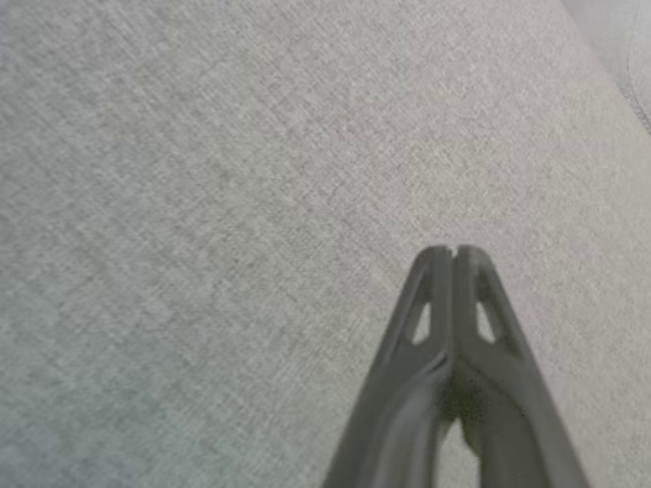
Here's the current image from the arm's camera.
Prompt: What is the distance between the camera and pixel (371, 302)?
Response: 168 mm

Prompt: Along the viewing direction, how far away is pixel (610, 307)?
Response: 241 mm

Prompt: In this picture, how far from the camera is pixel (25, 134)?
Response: 134 mm

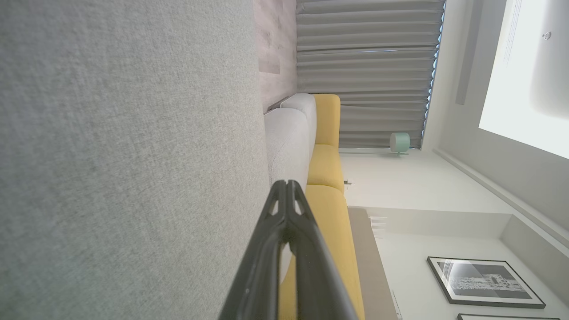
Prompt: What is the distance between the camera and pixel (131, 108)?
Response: 122 mm

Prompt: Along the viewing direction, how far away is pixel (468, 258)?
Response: 1669 mm

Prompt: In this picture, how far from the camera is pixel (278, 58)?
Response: 2088 mm

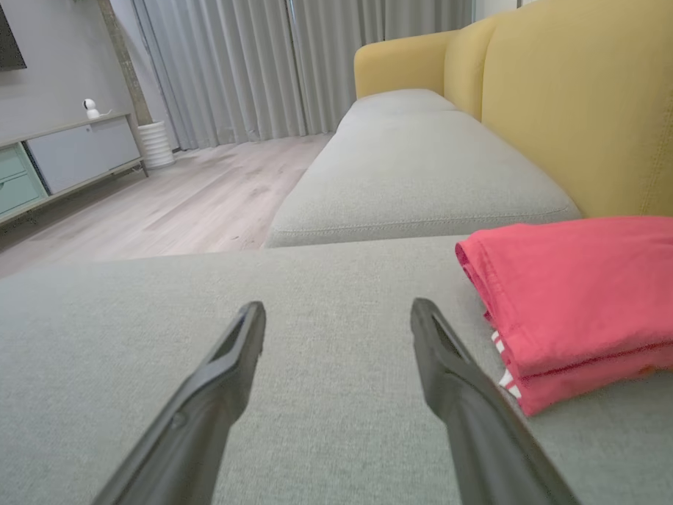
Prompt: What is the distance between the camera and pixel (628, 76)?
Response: 507 mm

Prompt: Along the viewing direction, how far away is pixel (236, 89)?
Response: 3639 mm

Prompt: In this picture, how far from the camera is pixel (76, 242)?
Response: 1786 mm

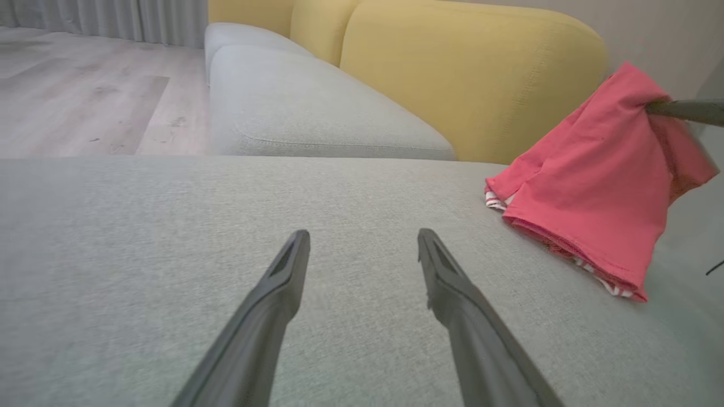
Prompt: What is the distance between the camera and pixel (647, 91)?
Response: 258 mm

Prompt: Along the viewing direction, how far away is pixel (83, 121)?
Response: 1068 mm

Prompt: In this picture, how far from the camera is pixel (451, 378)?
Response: 154 mm

